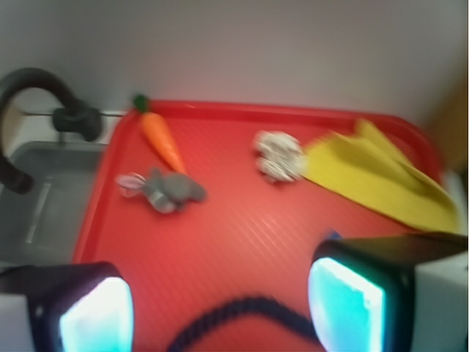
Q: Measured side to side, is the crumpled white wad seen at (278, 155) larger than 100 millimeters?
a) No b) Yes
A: a
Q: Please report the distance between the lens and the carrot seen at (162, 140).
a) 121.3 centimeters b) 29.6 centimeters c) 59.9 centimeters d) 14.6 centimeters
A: b
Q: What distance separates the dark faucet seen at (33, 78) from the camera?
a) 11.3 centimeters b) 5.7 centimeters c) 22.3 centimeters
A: c
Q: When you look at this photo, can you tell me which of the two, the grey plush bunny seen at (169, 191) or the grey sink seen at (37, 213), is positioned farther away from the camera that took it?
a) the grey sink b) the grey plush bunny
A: a
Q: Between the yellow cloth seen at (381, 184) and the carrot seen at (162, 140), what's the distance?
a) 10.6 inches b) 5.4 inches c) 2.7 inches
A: a
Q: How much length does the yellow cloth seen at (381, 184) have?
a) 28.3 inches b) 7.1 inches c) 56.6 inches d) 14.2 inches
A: b
